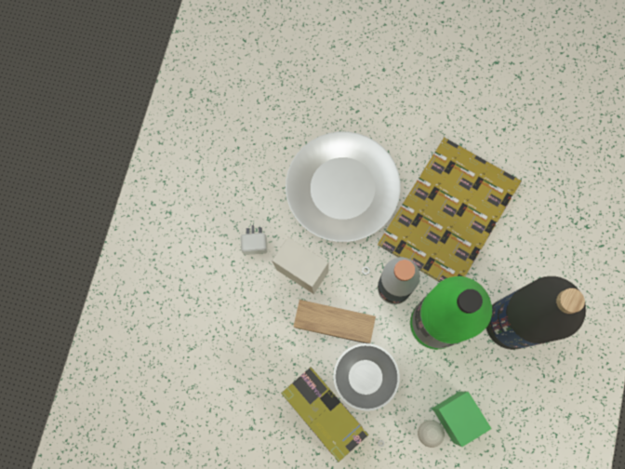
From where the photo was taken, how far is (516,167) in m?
1.238

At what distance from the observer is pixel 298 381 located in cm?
109.5

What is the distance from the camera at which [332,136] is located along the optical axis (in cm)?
124.4

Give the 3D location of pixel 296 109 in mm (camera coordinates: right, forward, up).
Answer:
(-30, 1275, 231)

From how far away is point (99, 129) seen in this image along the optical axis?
1.934 meters

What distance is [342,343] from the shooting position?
1.179 m

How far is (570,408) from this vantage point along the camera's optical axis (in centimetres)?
114.5

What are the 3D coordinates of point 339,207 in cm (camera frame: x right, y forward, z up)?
(4.9, 122.7, 4.7)

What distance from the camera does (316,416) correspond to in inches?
42.62

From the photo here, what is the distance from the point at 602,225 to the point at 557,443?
0.378 m

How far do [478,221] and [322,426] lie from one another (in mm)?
438

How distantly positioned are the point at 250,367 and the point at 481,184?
51.0 centimetres

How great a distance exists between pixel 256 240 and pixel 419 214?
288 millimetres

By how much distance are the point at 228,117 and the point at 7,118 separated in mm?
984

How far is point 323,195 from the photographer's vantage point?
1.233 metres

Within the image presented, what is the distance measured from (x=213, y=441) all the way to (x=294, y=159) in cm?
50.3

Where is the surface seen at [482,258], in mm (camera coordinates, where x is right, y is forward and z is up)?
(294, 1204, -41)

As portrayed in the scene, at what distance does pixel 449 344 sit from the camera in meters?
1.044
